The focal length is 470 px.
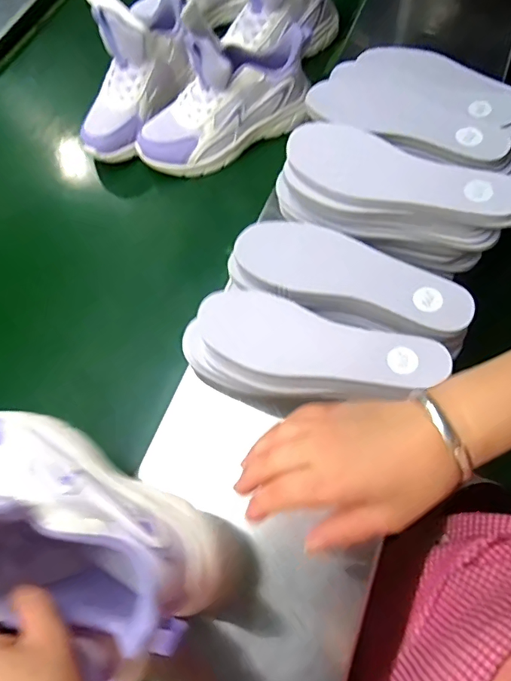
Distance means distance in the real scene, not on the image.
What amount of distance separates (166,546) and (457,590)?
31.0 centimetres

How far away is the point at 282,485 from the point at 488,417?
4.55 inches

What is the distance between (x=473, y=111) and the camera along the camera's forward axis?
573 millimetres

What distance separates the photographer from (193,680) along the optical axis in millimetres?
458

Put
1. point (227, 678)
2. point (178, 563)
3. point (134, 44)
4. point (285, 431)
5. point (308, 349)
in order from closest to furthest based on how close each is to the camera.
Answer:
1. point (285, 431)
2. point (178, 563)
3. point (308, 349)
4. point (227, 678)
5. point (134, 44)

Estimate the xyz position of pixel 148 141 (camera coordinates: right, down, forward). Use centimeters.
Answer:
(-14.2, -26.5, 63.0)

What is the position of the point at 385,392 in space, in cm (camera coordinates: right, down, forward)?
(11.5, 4.6, 41.1)

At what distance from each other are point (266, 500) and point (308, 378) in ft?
0.56

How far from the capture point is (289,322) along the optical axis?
44.2 centimetres

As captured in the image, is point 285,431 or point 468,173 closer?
point 285,431

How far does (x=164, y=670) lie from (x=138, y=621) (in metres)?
0.23

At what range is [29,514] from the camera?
0.979 feet

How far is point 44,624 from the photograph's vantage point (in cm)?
27.8

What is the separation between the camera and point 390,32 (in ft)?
3.07

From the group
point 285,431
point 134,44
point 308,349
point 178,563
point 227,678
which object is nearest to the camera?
point 285,431

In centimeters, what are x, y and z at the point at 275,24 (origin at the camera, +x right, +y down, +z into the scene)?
(2.8, -44.8, 67.4)

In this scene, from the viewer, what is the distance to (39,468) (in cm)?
34.1

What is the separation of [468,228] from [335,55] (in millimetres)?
485

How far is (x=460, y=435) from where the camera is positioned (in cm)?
24.4

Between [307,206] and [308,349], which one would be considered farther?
[307,206]

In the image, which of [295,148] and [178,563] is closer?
[178,563]

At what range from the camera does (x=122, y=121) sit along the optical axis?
2.126 ft

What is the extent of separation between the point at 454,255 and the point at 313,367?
0.21m
